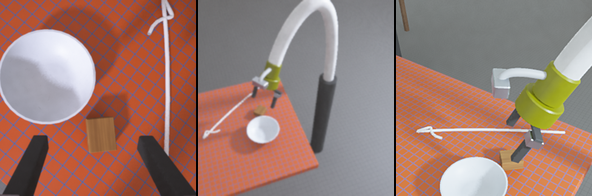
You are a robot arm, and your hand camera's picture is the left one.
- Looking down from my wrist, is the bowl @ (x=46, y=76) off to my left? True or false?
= True.
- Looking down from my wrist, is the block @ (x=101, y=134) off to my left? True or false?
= False.
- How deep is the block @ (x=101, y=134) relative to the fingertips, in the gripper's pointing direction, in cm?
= 5.9
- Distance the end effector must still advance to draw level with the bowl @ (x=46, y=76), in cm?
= 11.1
